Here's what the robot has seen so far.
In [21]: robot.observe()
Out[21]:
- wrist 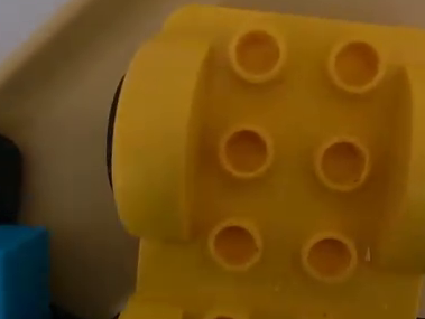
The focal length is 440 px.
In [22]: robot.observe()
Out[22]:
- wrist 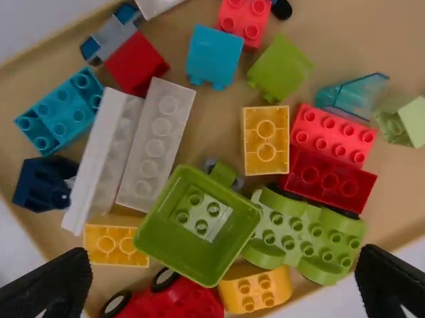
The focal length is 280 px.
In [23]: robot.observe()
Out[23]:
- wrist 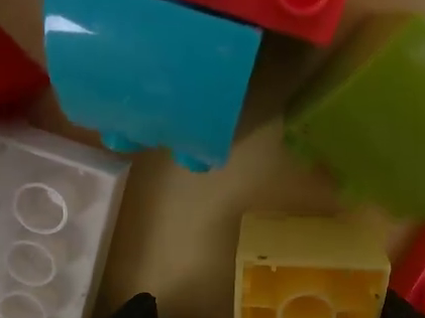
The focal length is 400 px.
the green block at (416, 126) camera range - 61 mm
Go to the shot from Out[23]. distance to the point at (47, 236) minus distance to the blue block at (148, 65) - 38 mm
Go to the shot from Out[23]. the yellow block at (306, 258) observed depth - 80 mm
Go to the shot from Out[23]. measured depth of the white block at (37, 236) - 100 mm
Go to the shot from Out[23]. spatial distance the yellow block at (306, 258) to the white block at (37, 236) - 65 mm
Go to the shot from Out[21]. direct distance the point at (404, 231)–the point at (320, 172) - 15 mm
